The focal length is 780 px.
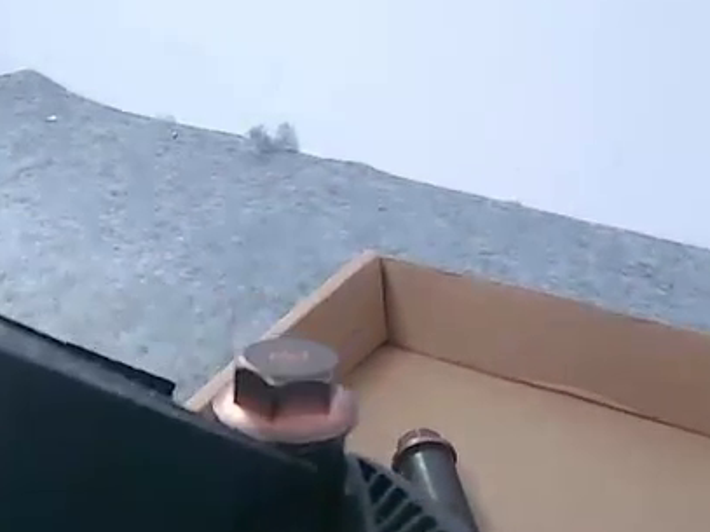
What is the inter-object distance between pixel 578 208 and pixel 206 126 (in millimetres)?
264

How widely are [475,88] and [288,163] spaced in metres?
0.132

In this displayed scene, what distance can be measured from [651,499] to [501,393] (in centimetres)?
6.4

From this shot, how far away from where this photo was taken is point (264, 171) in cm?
49.4

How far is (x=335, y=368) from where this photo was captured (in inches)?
4.35

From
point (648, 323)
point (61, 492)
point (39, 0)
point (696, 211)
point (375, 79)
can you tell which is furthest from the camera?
point (39, 0)

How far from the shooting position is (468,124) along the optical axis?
0.448 m

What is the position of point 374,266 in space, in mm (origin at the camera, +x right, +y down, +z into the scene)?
(7, 0, 297)

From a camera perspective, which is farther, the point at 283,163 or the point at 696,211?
the point at 283,163

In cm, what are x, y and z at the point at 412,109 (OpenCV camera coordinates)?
(3.3, -9.1, 46.3)

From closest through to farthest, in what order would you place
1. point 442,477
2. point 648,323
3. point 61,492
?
point 61,492 < point 442,477 < point 648,323

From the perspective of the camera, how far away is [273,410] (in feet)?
0.348

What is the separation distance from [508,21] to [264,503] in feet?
1.188

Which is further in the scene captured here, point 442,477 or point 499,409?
point 499,409

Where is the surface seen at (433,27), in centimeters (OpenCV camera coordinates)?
(4.3, -13.0, 43.8)

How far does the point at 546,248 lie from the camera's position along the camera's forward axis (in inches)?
15.71

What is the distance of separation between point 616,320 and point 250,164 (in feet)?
0.966

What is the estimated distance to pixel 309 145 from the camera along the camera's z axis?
51.2cm

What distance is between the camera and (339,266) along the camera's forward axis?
38.1 centimetres

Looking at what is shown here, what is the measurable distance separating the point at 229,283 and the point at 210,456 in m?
0.279

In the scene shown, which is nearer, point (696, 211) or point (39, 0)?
point (696, 211)

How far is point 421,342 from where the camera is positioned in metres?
0.307

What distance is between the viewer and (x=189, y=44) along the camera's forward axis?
53.4cm
